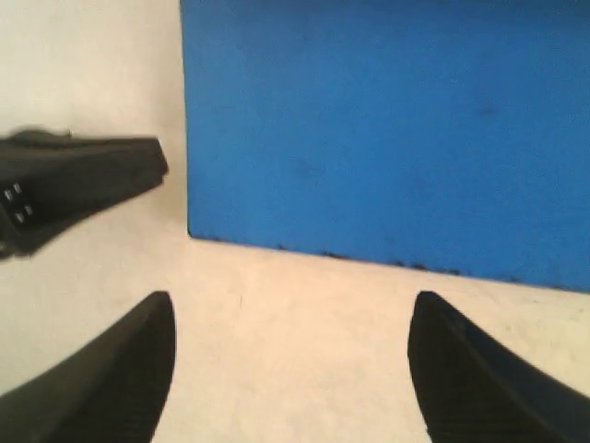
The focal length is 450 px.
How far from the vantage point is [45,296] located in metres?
0.34

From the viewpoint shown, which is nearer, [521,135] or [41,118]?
[521,135]

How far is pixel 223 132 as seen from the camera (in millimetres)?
239

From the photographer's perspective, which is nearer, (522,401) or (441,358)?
(522,401)

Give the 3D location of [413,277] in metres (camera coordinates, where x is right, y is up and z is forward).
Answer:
(0.051, -0.032, 0.194)

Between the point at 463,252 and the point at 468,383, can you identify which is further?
the point at 463,252

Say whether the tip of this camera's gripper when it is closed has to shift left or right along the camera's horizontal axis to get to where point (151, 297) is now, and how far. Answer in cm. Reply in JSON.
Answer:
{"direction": "left", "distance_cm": 3.5}

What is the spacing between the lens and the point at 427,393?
0.11m

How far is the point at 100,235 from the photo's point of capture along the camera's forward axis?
12.14 inches

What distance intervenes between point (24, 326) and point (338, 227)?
0.29 meters

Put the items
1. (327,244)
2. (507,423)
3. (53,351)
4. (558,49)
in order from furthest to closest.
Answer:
(53,351), (327,244), (558,49), (507,423)

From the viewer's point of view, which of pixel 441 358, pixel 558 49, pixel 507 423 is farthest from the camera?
pixel 558 49

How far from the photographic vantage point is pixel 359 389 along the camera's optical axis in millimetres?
209

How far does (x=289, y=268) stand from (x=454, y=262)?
8.1 cm

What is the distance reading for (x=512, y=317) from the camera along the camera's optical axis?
174mm

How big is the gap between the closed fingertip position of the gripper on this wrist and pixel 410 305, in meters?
0.09

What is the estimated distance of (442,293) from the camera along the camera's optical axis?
7.40 inches

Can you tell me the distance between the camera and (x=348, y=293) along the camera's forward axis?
0.692ft

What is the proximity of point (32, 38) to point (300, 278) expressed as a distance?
285mm

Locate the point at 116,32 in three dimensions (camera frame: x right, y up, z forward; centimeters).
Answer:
(-11.4, 10.9, 29.5)

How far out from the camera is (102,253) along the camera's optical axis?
1.009 ft

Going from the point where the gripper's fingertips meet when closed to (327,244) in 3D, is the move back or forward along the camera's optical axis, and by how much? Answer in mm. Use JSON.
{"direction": "forward", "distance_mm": 93}

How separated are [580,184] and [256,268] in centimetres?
14.9

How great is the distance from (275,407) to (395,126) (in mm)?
153

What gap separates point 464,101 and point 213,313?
0.17 m

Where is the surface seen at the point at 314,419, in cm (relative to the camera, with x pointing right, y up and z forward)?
(1.0, -10.5, 22.2)

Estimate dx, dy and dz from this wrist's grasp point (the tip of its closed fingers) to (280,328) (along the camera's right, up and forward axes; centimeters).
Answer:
(-0.6, -3.2, 11.2)
